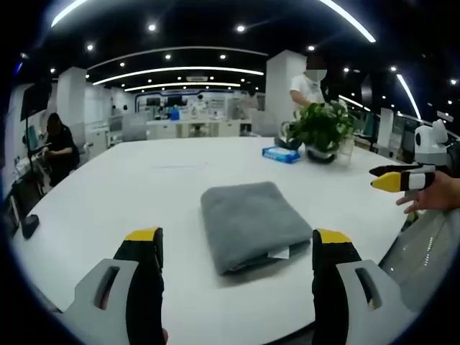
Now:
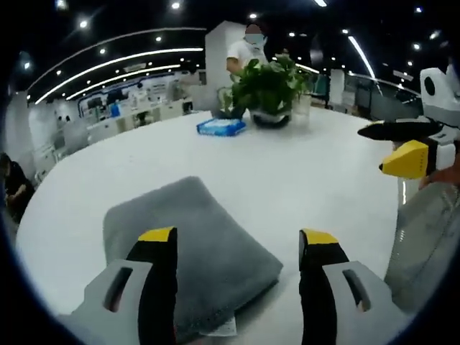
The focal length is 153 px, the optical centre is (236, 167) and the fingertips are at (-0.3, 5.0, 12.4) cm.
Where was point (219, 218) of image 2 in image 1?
[285, 205]
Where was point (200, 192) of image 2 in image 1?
[275, 191]
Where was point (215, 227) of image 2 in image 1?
[283, 209]
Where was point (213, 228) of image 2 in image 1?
[281, 209]
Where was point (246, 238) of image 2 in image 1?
[298, 216]
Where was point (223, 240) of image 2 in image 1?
[287, 214]
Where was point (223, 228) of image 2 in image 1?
[286, 210]
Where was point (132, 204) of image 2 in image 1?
[231, 188]
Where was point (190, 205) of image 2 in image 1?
[269, 196]
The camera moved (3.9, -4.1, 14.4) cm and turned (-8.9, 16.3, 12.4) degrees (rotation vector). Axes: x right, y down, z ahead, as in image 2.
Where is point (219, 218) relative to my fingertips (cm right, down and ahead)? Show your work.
In image 1: (285, 205)
Lens distortion: small
Without the rotation = (285, 205) rotated by (8.9, -16.3, -12.4) degrees = (244, 173)
Disparity in y = 173 - 218 = -45 px
Pixels from centre = 173 - 167 = 6 px
Depth = (focal length * move down - pixels from centre * move ahead) / disparity = (153 * (-4.1) - 6 * 14.4) / (-45) = (-627.3 - 86.4) / (-45) = -713.7 / (-45) = 15.9 cm
Right of the camera ~ -1.8 cm
Down from the camera ~ 5.5 cm
Offset = (right, down, depth) - fingertips = (-1.8, 5.5, 15.9) - (-0.3, 5.0, 12.4) = (-1.5, 0.5, 3.5) cm
Between the fingers? no
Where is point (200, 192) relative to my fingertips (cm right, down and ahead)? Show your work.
In image 1: (275, 191)
Lens distortion: too large to triangulate
Depth by eye ~ 18.9 cm
Right of the camera ~ -4.6 cm
Down from the camera ~ 3.3 cm
Offset = (right, down, depth) - fingertips = (-4.6, 3.3, 18.9) - (-0.3, 5.0, 12.4) = (-4.3, -1.7, 6.5) cm
Between the fingers? no
